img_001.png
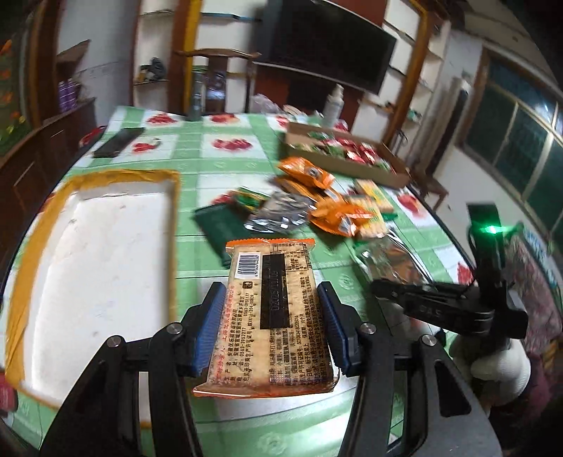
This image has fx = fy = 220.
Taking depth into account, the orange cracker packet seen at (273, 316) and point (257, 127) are 56.7cm apart.
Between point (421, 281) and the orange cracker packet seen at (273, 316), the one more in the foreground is the orange cracker packet seen at (273, 316).
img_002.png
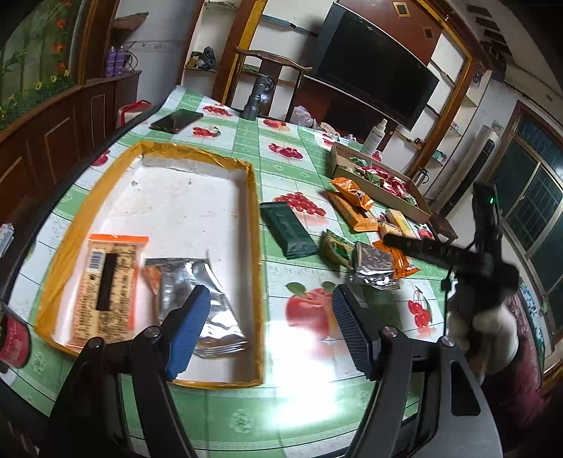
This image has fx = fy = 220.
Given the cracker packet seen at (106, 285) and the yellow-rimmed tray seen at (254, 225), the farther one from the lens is the yellow-rimmed tray.
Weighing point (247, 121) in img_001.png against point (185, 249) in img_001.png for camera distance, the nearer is point (185, 249) in img_001.png.
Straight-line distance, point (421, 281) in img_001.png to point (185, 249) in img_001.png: 26.4cm.
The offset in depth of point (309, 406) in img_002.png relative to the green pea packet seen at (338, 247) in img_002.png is -12.9cm.
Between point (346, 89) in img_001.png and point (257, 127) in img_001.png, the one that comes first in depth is point (257, 127) in img_001.png.
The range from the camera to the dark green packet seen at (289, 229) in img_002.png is 29.0cm.
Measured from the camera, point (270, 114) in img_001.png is 63.8cm away.
